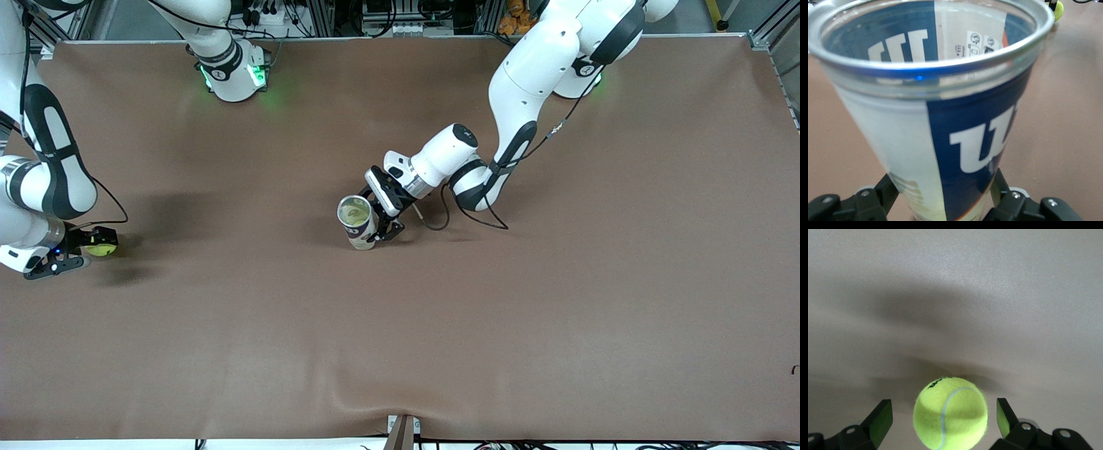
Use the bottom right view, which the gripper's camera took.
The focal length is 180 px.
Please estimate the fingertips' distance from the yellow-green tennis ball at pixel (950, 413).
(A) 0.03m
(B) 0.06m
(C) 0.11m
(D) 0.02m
A
